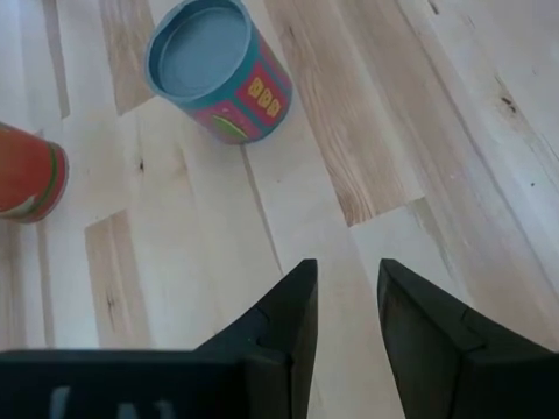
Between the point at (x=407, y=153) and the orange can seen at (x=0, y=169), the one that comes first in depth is the point at (x=407, y=153).
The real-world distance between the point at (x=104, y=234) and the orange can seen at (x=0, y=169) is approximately 7.3 cm.
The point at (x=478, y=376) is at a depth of 5.2 cm.
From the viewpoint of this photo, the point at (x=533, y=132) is 18.0 cm away.
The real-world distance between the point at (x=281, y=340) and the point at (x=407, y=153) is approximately 16.4 cm.
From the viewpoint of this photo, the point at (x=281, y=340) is 6.3 cm away.
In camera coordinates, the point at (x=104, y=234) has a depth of 27.1 cm.
